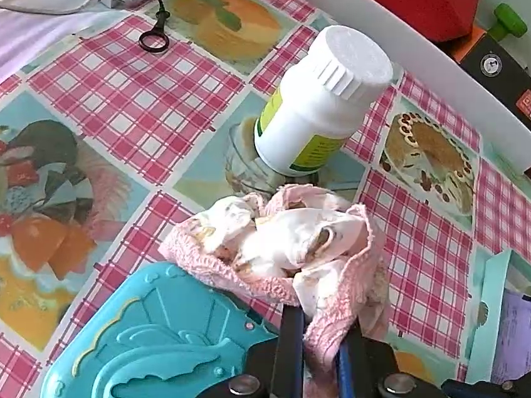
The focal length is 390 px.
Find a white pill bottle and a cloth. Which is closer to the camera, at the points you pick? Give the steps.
White pill bottle: pixel (323, 96), depth ≈ 20.9 cm
Cloth: pixel (310, 249), depth ≈ 11.6 cm
Depths: 11.6 < 20.9
Closer to the camera: cloth
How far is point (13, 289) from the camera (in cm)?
14.8
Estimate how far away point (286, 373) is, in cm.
8.1
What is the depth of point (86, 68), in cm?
22.2
